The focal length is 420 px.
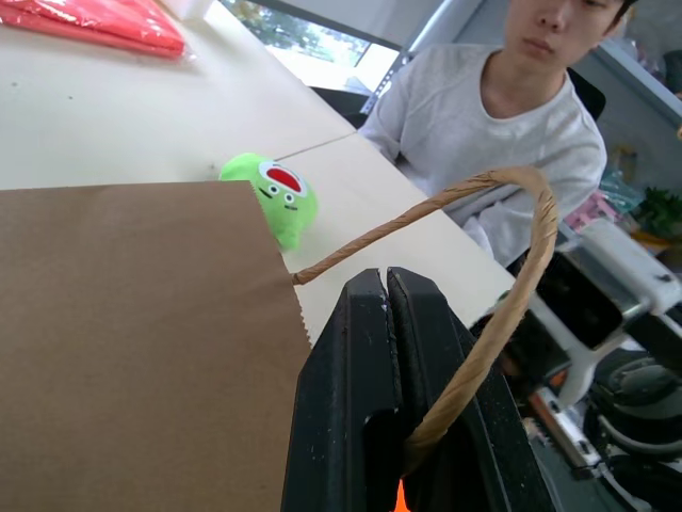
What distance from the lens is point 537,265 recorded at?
64mm

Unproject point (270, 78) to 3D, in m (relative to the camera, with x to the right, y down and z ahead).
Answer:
(-0.105, -0.267, 0.625)

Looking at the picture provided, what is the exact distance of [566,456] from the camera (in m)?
0.18

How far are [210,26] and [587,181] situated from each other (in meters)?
0.69

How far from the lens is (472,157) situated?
807 millimetres

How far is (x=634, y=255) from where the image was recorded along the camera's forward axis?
0.543 feet

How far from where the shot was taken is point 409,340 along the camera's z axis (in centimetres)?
6.7

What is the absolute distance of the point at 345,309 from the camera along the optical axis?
0.244 ft

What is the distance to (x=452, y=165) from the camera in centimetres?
83.7

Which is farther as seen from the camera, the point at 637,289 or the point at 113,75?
the point at 113,75

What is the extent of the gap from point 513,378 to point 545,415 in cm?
2.0

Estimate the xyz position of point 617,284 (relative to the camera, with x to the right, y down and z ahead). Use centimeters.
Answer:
(10.9, 1.1, 16.3)

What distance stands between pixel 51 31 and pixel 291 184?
25.4 centimetres

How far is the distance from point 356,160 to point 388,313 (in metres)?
0.58

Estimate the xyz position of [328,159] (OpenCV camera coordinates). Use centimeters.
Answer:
(-1.6, -13.3, 57.1)

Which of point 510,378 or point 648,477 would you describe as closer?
point 510,378

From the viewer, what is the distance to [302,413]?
0.06 metres

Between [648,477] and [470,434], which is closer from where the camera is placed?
[470,434]

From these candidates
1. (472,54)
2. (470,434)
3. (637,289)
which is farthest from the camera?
(472,54)

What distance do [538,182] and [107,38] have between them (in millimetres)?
475

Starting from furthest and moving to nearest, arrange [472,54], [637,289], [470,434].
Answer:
[472,54] → [637,289] → [470,434]

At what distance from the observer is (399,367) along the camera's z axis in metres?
0.07

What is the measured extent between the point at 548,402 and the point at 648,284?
2.59 inches
